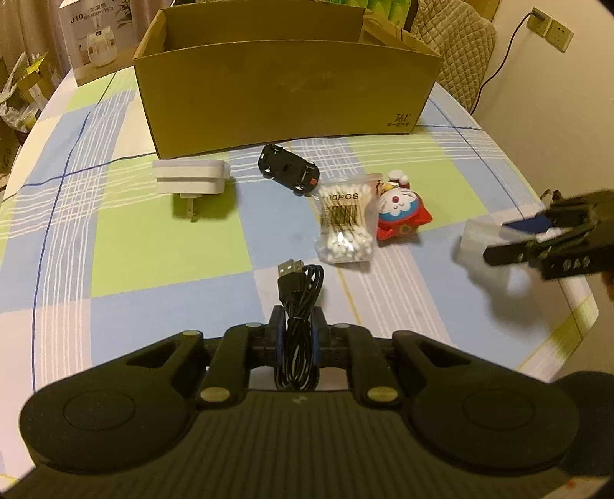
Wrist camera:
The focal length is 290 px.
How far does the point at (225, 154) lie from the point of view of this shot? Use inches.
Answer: Approx. 11.7 inches
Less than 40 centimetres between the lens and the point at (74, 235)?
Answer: Yes
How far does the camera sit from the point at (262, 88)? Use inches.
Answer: Approx. 9.7 inches
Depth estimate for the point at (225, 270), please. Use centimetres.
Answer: Approx. 22.7 centimetres
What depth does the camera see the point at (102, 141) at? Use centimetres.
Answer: Approx. 29.2 centimetres
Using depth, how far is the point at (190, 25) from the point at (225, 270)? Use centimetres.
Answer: Approx. 36.4 centimetres
